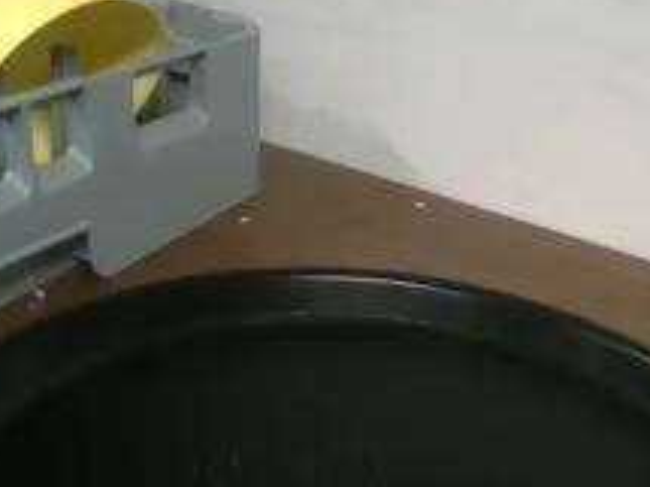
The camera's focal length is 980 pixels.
Question: How do point (609, 10) and point (488, 325) compare, which is closer to the camera?
Answer: point (488, 325)

Question: Nearer to camera: point (639, 331), or point (615, 412)?
Answer: point (615, 412)

Question: Which object has the greater depth, point (225, 388) or point (167, 86)?
Answer: point (167, 86)

Question: Work out how far point (225, 388) is from point (167, 86). Answer in metres. Digits only.
Answer: 0.190

Question: Calculate the distance from point (639, 331) to point (609, 10). Answer in metres. Digits only.
Answer: 0.194

Question: What's the 3D distance point (488, 325) to point (615, 412)? Answer in metres. Digits only.
Answer: 0.080

Question: Looking at this photo, what's the depth of point (639, 288)? Answer in metres. Digits only.
Answer: 0.572

